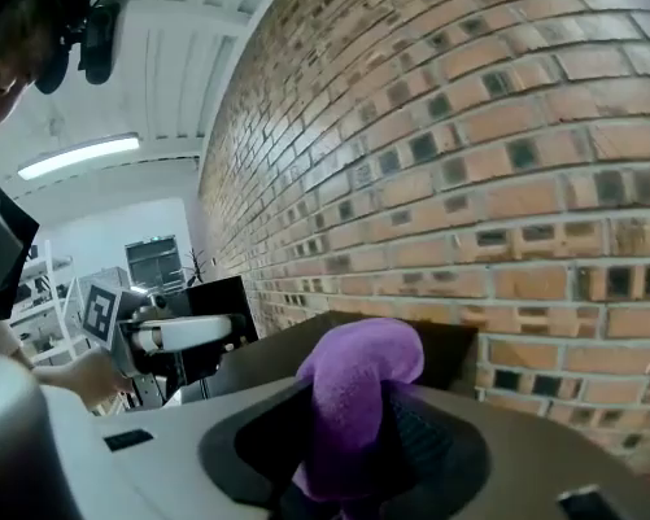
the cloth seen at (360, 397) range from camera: 8.0cm
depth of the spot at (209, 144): 160.2cm
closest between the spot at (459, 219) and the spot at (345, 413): the spot at (345, 413)
